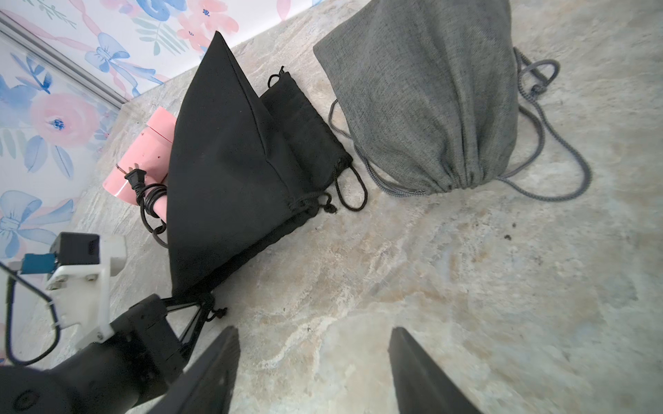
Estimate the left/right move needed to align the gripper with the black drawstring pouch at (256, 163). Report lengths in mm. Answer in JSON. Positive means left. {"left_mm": 73}
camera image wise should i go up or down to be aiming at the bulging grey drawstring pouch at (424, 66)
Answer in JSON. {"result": "up"}
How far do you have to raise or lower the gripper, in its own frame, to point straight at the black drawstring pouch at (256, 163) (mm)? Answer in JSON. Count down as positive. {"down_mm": -10}
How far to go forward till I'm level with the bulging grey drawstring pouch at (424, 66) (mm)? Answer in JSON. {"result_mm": 189}
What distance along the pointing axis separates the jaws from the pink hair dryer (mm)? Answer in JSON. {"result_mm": 322}
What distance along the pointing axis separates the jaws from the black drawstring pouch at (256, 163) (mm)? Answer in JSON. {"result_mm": 201}
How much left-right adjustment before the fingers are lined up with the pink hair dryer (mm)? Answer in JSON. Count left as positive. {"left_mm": 285}
